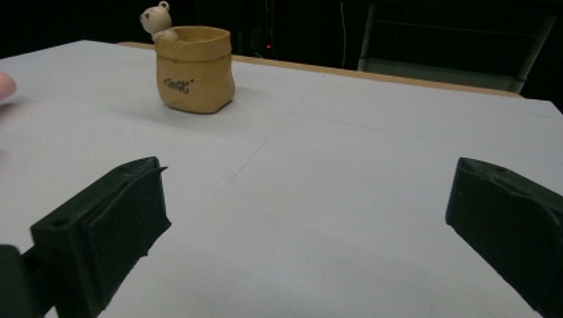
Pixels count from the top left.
(1) Can the hand, opened 0.04 m, get around the small tan pot located at (194, 57)?
Solution: no
